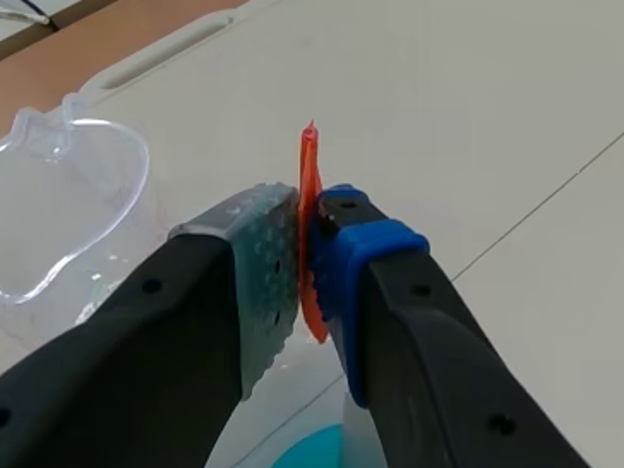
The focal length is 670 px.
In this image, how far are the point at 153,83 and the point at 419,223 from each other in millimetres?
209

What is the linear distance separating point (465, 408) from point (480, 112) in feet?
1.120

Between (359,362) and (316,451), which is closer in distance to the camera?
(359,362)

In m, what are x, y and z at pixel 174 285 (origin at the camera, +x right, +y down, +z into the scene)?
(-0.018, 0.007, 0.092)

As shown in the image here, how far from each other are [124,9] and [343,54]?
0.587 m

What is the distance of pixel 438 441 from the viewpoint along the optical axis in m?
0.066

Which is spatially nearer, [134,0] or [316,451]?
[316,451]

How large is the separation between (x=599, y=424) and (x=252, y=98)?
0.898 ft

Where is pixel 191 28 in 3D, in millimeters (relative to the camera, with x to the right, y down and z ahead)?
(-89, -152, 496)

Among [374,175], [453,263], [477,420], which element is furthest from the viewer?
[374,175]

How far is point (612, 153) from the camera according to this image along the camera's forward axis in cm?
35.0

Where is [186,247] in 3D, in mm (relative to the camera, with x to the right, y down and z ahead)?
(-19, 2, 102)

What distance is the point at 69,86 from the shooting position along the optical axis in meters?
0.830

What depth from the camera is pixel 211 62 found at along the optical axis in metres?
0.451

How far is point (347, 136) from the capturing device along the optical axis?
0.392 metres

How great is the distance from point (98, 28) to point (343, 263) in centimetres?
89.0

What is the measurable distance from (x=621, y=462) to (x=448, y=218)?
0.459ft

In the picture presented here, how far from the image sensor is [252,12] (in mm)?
479

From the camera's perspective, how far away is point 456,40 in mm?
429

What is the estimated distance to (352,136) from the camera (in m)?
0.391

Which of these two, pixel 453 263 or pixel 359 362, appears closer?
pixel 359 362

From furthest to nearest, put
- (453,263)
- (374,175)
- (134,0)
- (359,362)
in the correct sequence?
(134,0) > (374,175) > (453,263) > (359,362)

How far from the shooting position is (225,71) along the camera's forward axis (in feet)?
1.458
